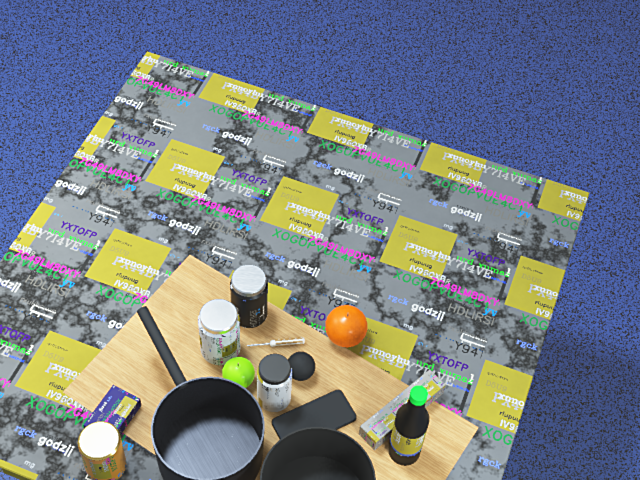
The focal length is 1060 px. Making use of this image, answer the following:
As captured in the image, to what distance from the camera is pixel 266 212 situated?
7.540ft

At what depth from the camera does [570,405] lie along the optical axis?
289.2cm

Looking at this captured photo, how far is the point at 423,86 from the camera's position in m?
3.57

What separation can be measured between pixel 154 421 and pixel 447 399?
1.860ft

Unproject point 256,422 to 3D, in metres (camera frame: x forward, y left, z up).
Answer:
(1.956, 0.117, -0.337)

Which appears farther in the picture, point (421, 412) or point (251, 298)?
point (251, 298)

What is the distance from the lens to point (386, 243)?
226.4 cm

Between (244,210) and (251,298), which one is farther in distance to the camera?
(244,210)

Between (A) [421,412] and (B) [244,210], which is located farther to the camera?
(B) [244,210]

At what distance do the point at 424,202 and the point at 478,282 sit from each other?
0.759 ft

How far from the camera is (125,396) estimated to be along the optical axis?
1.99 metres

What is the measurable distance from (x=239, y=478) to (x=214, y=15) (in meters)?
2.24

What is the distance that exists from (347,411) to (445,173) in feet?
2.11

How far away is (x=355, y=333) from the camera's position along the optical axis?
2057 millimetres

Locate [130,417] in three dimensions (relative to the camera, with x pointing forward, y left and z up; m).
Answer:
(1.985, 0.355, -0.332)

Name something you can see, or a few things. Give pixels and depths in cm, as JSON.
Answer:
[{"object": "jar", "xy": [219, 331], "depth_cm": 196.9}, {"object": "can", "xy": [102, 451], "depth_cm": 184.0}]

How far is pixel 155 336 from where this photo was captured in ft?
6.40

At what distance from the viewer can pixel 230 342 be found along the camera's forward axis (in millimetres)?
2010
